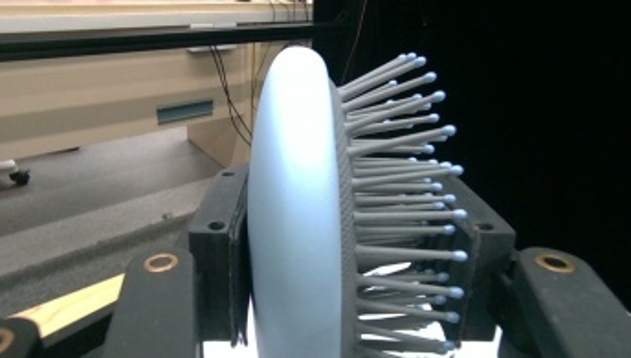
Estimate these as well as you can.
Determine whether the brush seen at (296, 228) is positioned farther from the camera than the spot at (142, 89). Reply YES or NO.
NO.
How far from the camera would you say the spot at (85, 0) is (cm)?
111.0 cm.
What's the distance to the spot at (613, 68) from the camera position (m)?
0.956 m.
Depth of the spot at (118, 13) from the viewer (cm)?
108.5 cm.
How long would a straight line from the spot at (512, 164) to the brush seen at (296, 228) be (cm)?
129.9 cm.
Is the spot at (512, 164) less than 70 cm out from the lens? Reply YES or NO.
NO.
